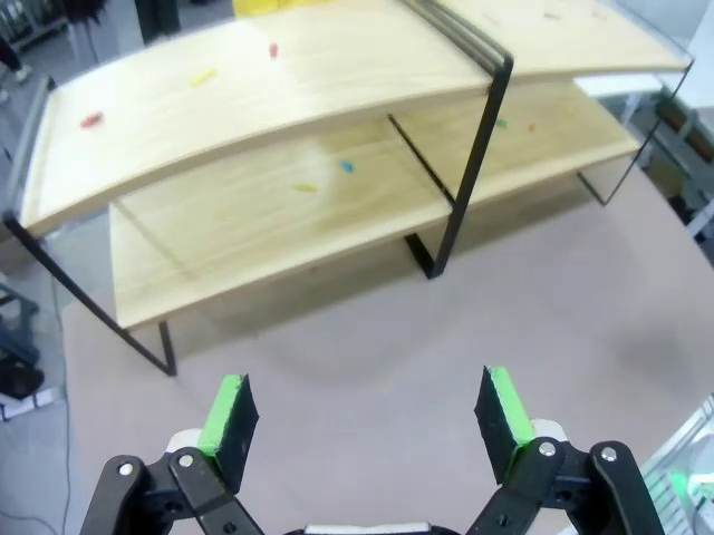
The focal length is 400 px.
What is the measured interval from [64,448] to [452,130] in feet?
5.528

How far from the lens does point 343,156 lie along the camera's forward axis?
504 millimetres

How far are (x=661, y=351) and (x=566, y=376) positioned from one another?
0.210 m

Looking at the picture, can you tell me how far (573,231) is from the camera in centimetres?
65.3

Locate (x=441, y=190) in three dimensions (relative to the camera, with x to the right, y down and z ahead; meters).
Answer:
(0.103, -0.102, 0.478)

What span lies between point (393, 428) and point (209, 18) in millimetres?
3214

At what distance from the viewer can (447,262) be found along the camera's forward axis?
0.615 metres

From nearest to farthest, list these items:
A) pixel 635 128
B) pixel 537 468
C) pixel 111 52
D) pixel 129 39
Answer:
pixel 537 468 → pixel 635 128 → pixel 111 52 → pixel 129 39

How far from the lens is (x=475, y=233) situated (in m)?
0.643

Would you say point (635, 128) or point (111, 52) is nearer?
point (635, 128)

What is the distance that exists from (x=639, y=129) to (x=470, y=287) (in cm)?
192.2

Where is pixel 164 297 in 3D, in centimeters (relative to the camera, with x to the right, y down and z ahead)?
(-20.8, 2.5, 40.4)

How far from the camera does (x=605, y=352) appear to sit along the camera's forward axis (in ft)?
1.781

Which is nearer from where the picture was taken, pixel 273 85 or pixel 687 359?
pixel 273 85

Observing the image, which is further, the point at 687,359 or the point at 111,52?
the point at 111,52

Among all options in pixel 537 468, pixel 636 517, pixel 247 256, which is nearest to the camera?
pixel 636 517

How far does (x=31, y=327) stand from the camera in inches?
55.47

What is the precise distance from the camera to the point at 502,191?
1.582 ft

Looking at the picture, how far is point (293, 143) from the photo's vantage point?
51.8 centimetres

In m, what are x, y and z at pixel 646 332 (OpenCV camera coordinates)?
(0.490, 0.100, 0.557)

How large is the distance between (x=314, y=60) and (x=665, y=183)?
2063 millimetres

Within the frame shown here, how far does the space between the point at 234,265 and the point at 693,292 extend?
81.0 centimetres

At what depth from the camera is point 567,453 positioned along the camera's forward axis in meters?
0.089
